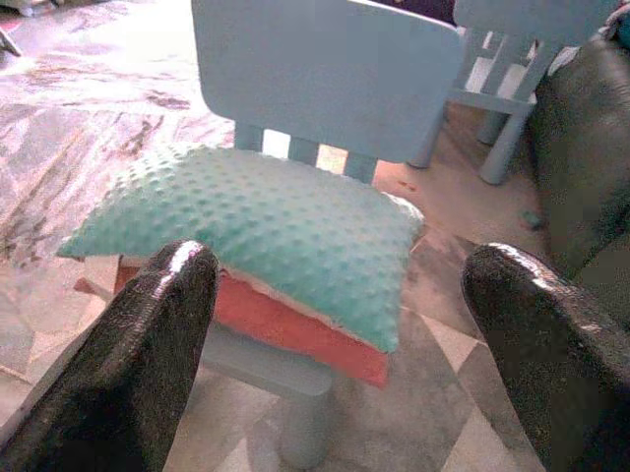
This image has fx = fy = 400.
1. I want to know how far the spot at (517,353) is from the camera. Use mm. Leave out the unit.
83
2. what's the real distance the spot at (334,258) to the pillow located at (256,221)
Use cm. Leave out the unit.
9.7
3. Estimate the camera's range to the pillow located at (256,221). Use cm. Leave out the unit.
45.5
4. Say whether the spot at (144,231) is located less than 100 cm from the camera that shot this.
yes
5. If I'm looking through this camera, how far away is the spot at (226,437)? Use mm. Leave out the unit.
756
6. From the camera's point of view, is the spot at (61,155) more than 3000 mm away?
no
